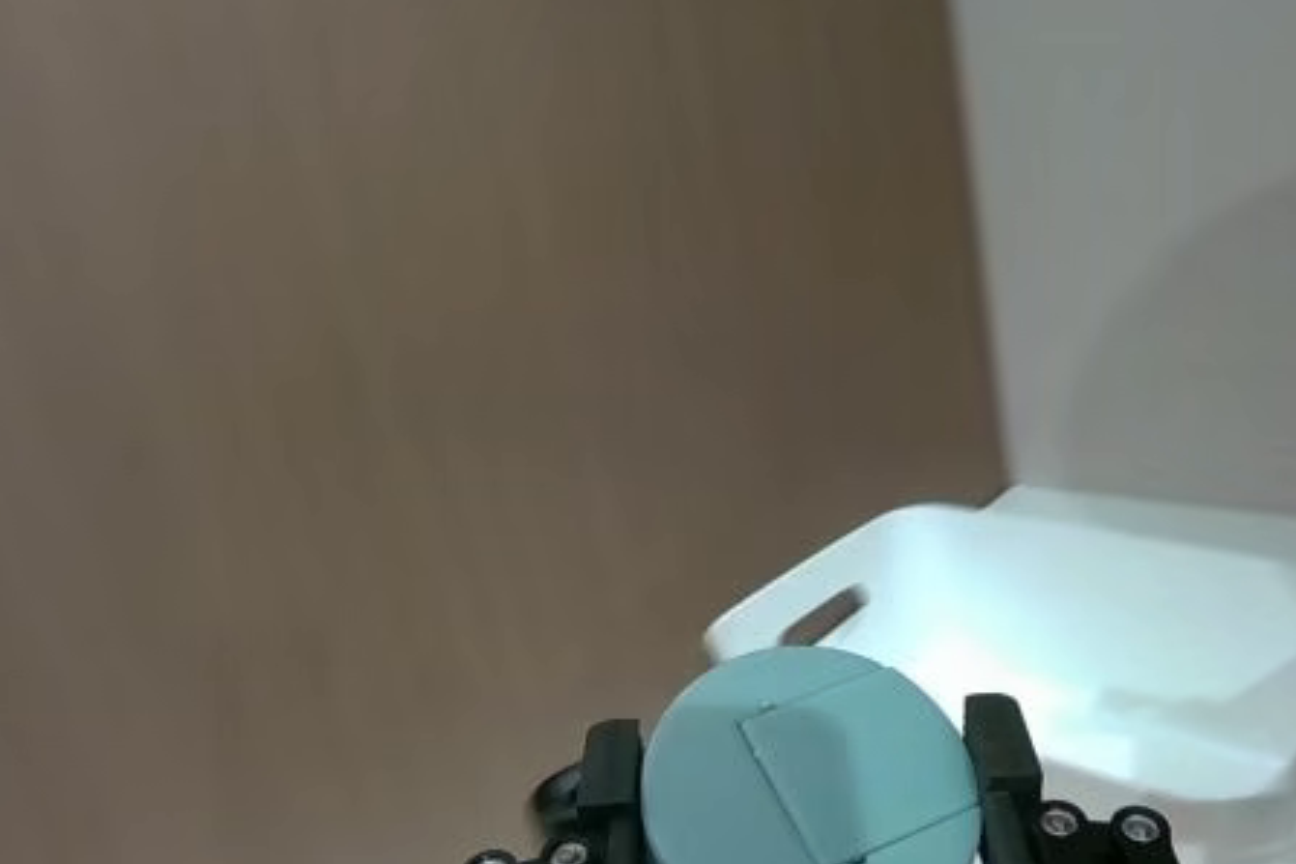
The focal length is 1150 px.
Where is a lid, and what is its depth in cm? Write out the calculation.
Pixel: (807, 784)
Opposite edges: (647, 831), (974, 804)
Apparent span = √((974 - 647)² + (831 - 804)²) = 328 px
Actual span ≈ 4.7 cm
Distance from the camera = focal length · actual span / apparent span = 1150 · 4.7 / 328 = 16.5 cm
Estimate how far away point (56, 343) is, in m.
0.44
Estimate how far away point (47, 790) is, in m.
0.45
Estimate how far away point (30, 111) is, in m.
0.43
